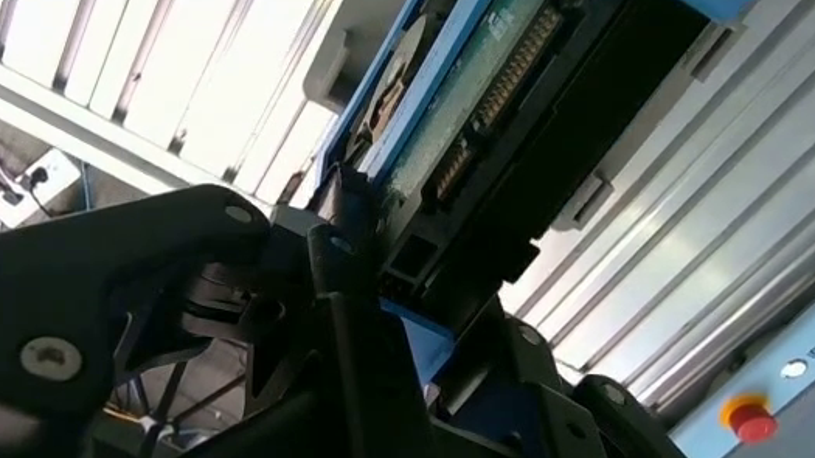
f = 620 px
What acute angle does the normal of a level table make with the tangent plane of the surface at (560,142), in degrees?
about 85 degrees
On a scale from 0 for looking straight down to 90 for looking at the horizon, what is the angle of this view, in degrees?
about 28 degrees
